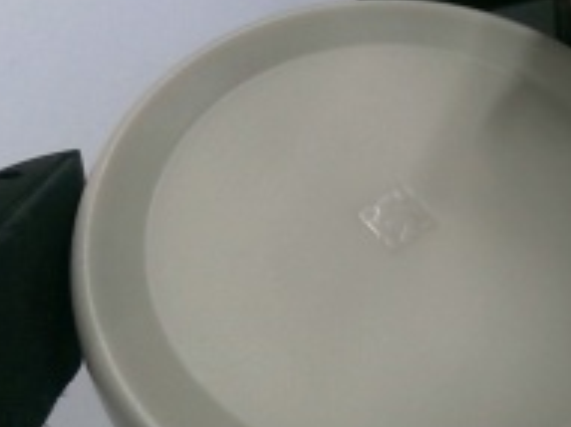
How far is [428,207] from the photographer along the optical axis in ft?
0.256

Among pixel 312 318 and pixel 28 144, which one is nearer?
pixel 312 318

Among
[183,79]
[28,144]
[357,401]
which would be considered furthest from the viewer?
[28,144]

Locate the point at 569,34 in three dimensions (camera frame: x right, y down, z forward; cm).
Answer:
(4.8, -3.0, 10.7)

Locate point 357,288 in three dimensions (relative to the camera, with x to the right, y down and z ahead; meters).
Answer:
(0.008, 0.009, 0.073)

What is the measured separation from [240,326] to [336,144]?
0.027m

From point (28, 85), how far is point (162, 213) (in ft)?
0.874

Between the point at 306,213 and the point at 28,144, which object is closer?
the point at 306,213

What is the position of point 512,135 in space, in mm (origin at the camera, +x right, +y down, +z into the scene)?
(29, -10, 82)

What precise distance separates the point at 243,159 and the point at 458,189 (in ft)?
0.089

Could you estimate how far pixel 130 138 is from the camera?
3.35 inches

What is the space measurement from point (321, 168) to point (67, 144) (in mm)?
237

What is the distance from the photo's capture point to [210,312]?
7.3 centimetres

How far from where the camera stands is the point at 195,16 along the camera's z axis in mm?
334

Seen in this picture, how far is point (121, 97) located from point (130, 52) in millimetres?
29

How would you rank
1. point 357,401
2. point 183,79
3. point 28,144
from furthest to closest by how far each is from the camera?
point 28,144, point 183,79, point 357,401

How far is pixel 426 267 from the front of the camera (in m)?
0.074

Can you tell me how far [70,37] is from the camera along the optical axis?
0.334 metres

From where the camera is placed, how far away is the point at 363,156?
82 mm

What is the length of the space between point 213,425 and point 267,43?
0.052 meters

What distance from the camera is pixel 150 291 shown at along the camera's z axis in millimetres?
75

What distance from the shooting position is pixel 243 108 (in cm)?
8.7
